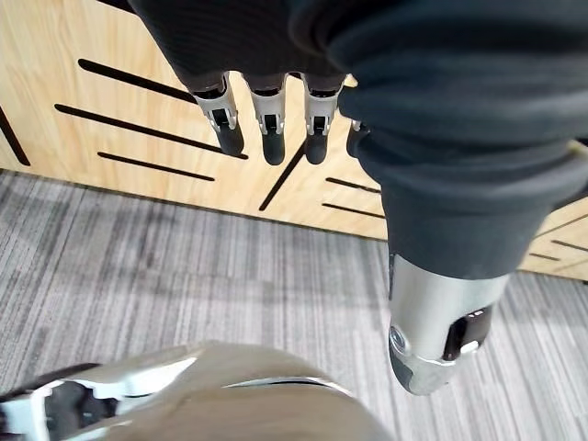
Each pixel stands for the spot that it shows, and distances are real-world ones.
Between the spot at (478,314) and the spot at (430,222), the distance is three centimetres.
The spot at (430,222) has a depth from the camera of seven centimetres.
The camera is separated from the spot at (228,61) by eight centimetres.
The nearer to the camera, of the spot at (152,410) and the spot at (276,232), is the spot at (152,410).
